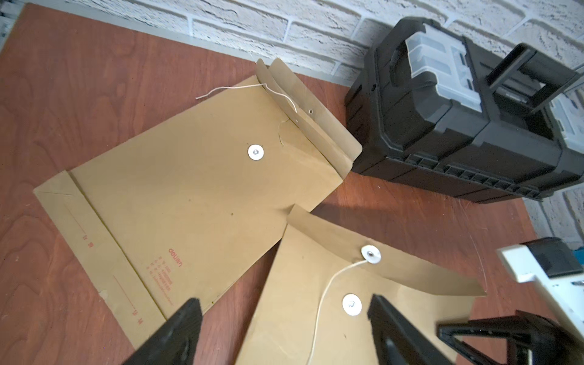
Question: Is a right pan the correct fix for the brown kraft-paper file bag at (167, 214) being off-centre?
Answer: no

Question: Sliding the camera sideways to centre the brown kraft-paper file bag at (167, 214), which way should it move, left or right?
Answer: left

